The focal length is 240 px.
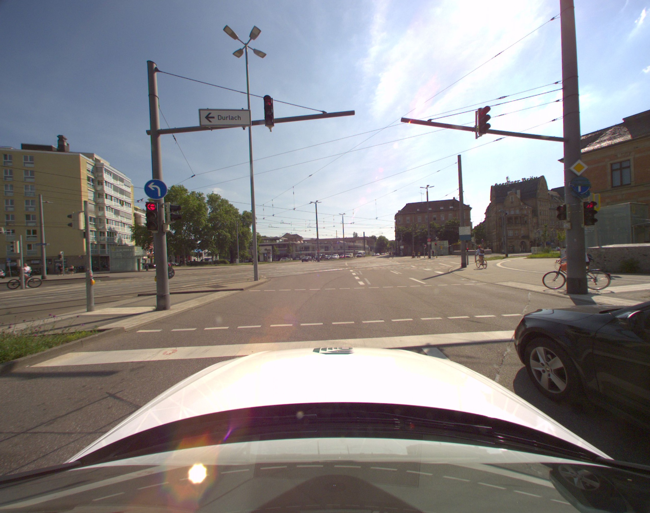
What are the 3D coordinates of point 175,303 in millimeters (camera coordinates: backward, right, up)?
(-8326, -5288, -1637)

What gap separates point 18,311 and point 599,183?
139 ft

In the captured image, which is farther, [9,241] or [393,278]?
[9,241]

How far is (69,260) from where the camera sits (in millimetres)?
46674

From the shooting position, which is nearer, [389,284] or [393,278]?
[389,284]

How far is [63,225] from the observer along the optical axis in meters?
46.3

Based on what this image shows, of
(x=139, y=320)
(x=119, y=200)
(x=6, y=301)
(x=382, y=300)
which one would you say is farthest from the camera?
(x=119, y=200)

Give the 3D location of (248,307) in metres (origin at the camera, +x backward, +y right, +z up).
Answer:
(-7.37, -2.47, -1.58)

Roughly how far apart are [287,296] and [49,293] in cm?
1445

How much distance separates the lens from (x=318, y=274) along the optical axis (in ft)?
64.8

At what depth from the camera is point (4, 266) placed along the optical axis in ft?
144

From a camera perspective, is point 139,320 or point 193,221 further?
point 193,221

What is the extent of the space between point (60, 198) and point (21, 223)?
7.53 m

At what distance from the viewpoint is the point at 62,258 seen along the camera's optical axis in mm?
37379

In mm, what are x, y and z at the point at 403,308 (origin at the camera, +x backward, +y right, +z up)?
(-6760, 2061, -1468)

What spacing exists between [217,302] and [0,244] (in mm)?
65725

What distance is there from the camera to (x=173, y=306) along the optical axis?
782 centimetres

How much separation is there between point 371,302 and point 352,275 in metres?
10.5

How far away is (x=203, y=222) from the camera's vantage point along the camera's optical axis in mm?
57669

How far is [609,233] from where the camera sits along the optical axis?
18164 mm

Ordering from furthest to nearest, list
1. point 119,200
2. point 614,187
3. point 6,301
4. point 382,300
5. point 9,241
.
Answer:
point 119,200 → point 9,241 → point 614,187 → point 6,301 → point 382,300

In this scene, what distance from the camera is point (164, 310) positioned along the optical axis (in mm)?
7125

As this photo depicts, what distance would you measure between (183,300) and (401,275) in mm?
13202
